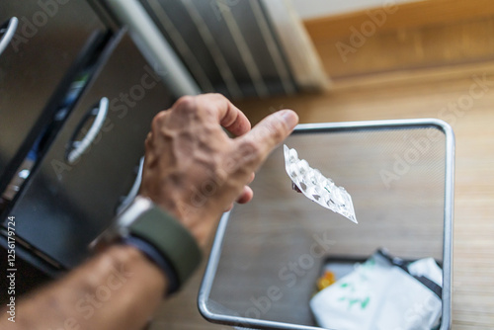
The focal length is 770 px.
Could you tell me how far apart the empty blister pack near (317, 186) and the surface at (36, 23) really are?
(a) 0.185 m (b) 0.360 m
(b) 0.360 m
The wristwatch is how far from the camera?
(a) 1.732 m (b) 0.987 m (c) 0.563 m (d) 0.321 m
(c) 0.563 m
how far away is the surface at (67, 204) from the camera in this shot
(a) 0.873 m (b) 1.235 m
(a) 0.873 m
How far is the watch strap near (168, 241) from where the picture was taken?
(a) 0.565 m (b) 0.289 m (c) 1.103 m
(a) 0.565 m
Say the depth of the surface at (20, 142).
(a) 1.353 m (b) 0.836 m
(b) 0.836 m
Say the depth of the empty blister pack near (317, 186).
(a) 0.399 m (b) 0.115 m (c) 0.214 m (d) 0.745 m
(d) 0.745 m
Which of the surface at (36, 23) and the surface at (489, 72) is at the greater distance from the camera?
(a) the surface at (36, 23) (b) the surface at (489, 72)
(b) the surface at (489, 72)
